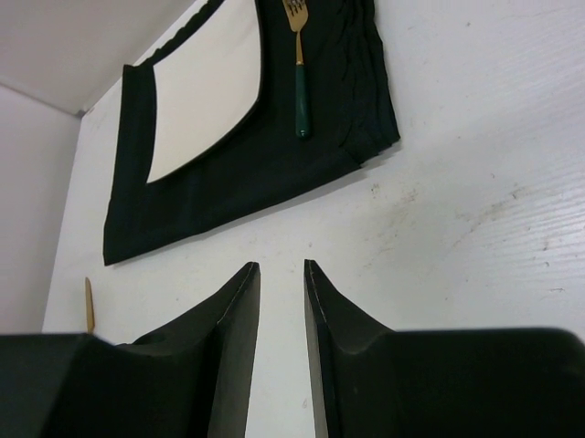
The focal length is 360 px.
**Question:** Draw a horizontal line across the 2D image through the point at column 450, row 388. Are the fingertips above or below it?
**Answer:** above

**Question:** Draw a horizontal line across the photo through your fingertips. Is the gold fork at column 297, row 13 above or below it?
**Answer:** above

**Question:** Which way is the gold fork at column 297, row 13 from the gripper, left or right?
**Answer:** right

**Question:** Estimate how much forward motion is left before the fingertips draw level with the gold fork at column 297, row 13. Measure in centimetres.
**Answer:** ~33.1 centimetres

